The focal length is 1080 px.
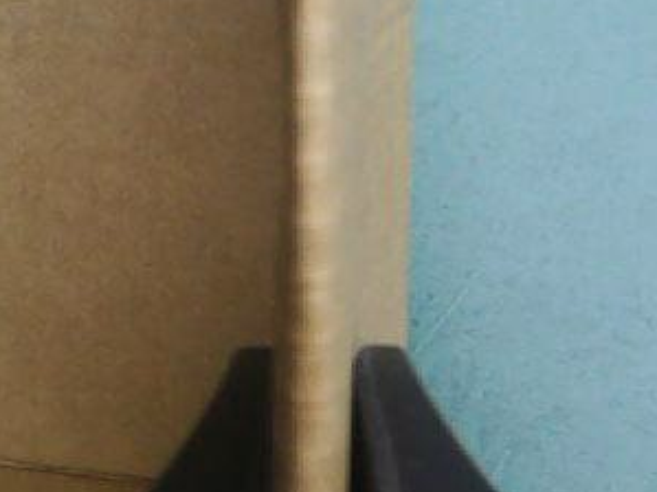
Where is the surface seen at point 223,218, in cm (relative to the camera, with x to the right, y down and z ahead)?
(-1.7, -0.4, 17.2)

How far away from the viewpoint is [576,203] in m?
0.363

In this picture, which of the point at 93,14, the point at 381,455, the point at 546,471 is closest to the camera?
the point at 381,455

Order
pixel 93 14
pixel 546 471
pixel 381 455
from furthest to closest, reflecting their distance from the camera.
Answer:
pixel 546 471, pixel 93 14, pixel 381 455

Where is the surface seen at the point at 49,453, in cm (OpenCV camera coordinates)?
(-4.7, 3.5, 18.7)

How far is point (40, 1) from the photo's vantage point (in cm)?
16.4

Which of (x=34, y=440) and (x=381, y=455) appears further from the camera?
(x=34, y=440)

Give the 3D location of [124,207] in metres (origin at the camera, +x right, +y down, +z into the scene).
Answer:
(-0.033, -0.006, 0.173)

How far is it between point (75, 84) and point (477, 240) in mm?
215

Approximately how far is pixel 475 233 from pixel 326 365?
0.903 ft

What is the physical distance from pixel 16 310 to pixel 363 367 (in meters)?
0.087

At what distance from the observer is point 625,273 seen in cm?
35.9

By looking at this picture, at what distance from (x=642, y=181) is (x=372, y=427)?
28.4cm

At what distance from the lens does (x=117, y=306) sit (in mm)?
178

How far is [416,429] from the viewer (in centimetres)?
10.0

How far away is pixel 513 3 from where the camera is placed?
0.375 meters

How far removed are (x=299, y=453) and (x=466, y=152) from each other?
0.283m

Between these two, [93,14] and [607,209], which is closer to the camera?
[93,14]

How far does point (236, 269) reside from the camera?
0.174 metres

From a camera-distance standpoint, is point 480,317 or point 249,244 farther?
point 480,317

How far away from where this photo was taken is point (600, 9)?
37.3 centimetres

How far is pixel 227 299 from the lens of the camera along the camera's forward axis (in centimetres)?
17.6

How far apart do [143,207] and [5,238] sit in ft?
0.078
